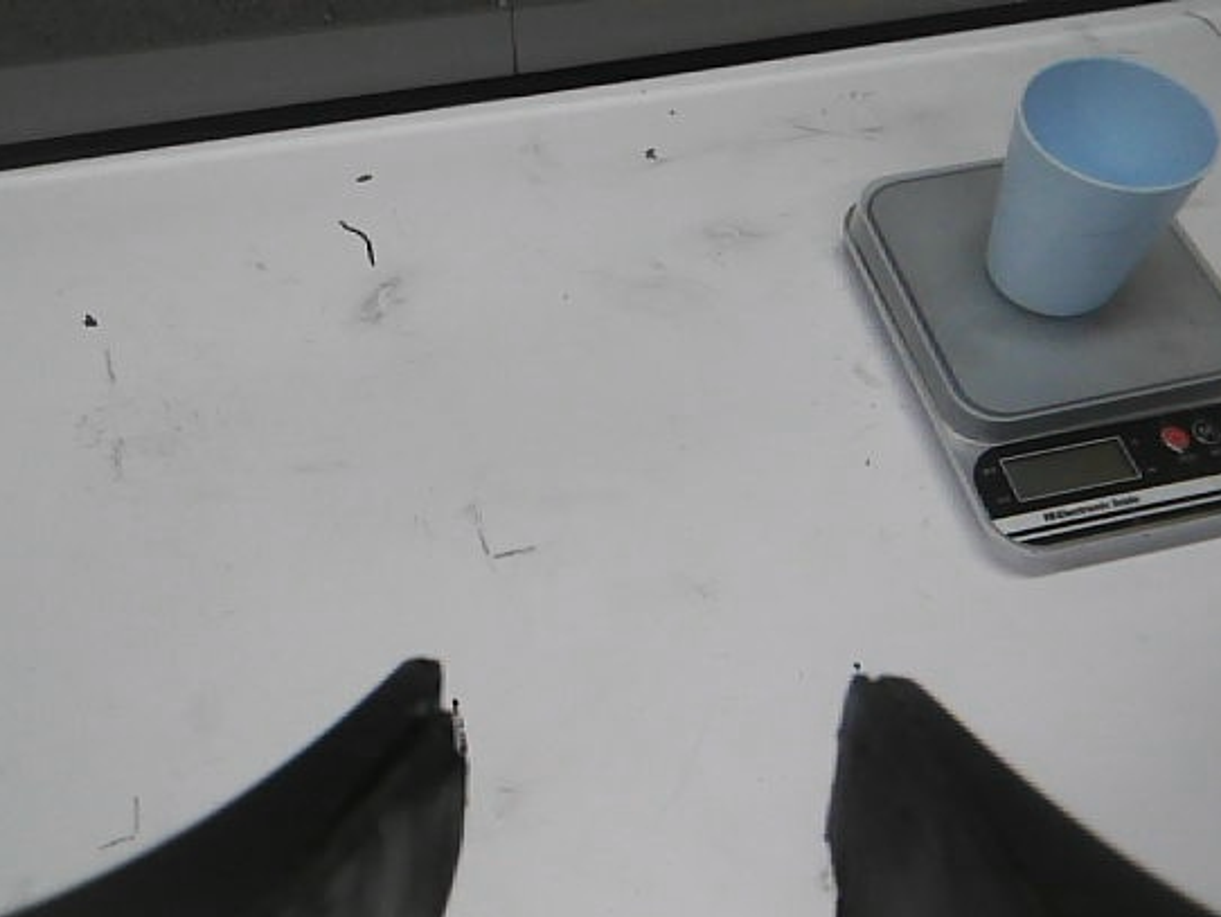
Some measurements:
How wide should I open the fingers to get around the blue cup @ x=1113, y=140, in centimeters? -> Maybe 6.8 centimeters.
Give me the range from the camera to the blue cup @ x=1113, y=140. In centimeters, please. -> Looks like 45.2 centimeters.
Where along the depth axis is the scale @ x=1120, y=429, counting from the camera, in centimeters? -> The scale @ x=1120, y=429 sits about 46.4 centimeters away.
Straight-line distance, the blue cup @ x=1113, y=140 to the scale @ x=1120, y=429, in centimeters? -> Straight line: 11.7 centimeters.
